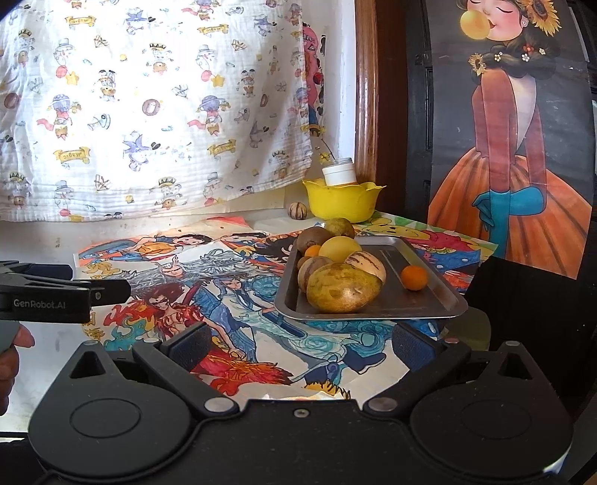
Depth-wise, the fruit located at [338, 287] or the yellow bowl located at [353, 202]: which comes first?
the fruit
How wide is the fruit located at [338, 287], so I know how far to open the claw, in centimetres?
5 centimetres
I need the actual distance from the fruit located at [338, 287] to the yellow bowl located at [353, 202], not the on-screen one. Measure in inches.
17 inches
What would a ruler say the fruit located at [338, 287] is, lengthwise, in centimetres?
7 centimetres
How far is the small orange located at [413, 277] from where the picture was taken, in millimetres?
313 millimetres
